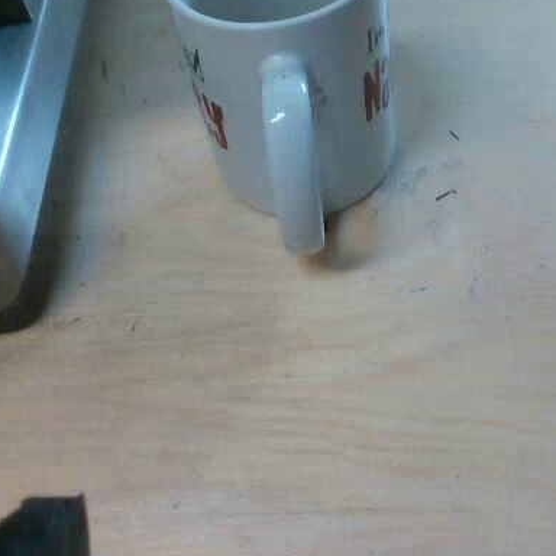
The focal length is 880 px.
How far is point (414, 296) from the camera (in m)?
0.35
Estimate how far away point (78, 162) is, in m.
0.41
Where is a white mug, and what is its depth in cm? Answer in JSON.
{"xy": [287, 89], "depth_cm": 30.0}
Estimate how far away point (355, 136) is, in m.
0.35
